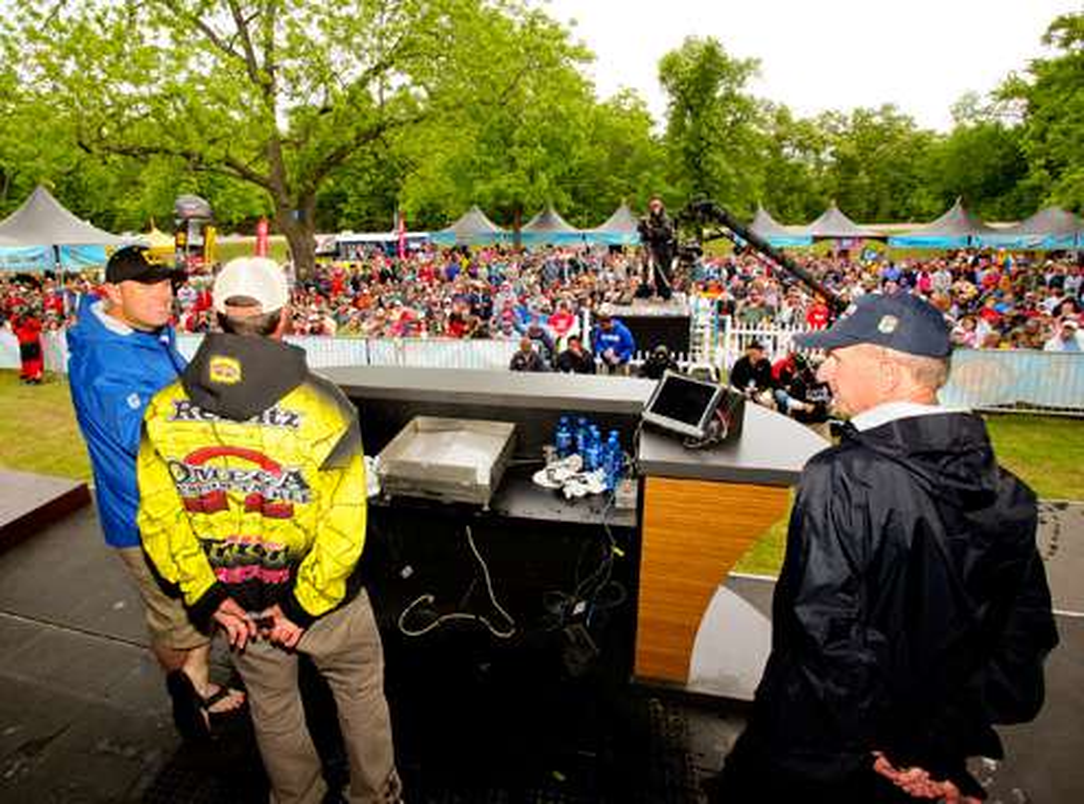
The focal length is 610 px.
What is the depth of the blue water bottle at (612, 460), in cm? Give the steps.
Opposite edges: (616, 429), (611, 491)
Actual size ≈ 37.9 cm
Size in pixels = √((616 - 611)² + (491 - 429)²) = 62 px
Distance from the camera = focal length × actual size / size in pixels = 610 × 37.9 / 62 = 372.9 cm
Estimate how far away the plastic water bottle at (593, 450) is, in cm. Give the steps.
Opposite edges: (593, 425), (593, 470)
Actual size ≈ 27.8 cm
Size in pixels = 470 - 425 = 45 px
Distance from the camera = focal length × actual size / size in pixels = 610 × 27.8 / 45 = 376.8 cm
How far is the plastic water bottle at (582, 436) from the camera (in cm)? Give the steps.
Opposite edges: (583, 416), (583, 459)
Actual size ≈ 27.1 cm
Size in pixels = 459 - 416 = 43 px
Distance from the camera = focal length × actual size / size in pixels = 610 × 27.1 / 43 = 384.4 cm
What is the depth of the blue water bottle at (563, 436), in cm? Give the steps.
Opposite edges: (564, 415), (564, 457)
Actual size ≈ 26.2 cm
Size in pixels = 457 - 415 = 42 px
Distance from the camera = focal length × actual size / size in pixels = 610 × 26.2 / 42 = 380.5 cm
